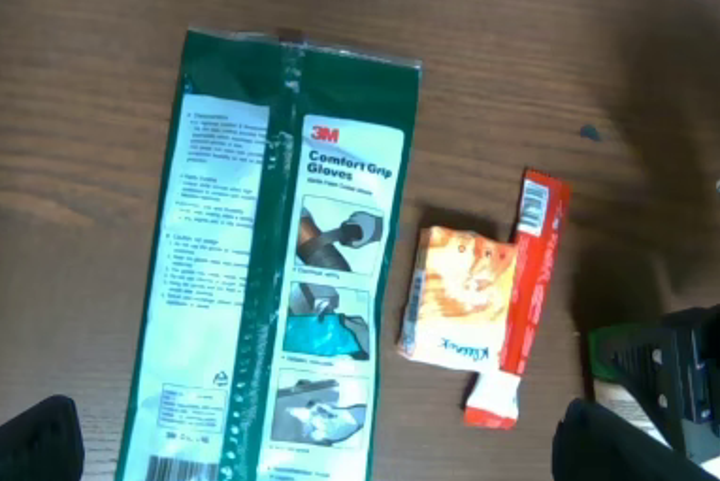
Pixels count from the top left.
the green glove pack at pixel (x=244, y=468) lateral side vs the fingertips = left
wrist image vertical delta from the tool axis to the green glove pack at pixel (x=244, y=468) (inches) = down 7.4
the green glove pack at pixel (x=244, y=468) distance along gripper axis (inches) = 6.3
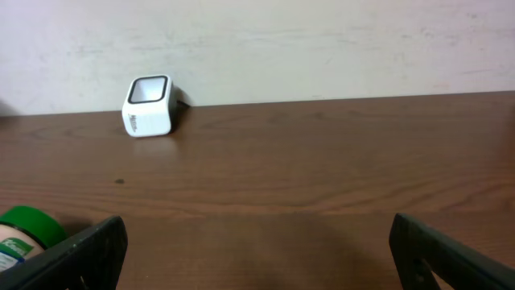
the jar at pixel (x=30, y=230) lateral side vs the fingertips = left
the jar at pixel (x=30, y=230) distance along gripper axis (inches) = 4.6
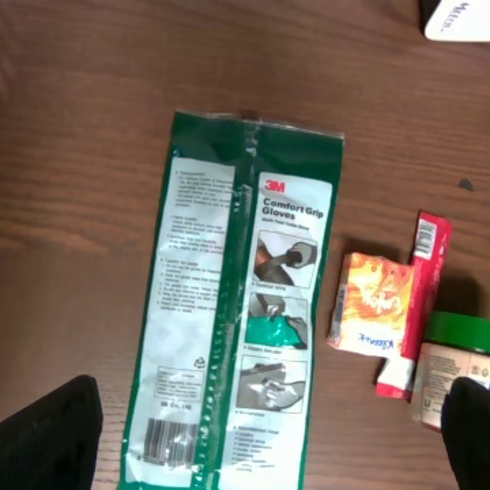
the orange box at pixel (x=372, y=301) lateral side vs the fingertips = right
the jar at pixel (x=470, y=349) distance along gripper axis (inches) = 6.9
